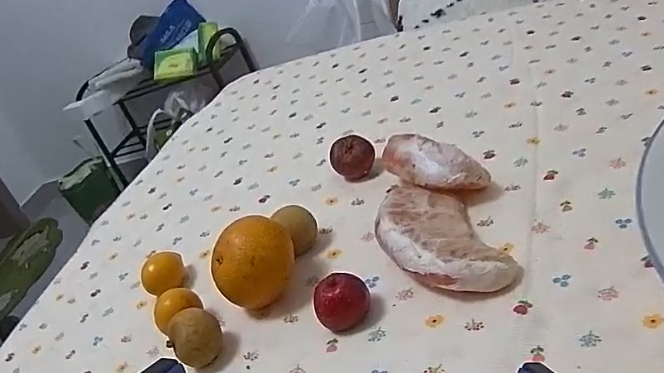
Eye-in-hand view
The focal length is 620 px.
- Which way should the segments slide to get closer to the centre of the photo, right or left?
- left
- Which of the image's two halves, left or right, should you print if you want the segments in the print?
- right
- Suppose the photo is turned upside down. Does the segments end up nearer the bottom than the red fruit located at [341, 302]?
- yes
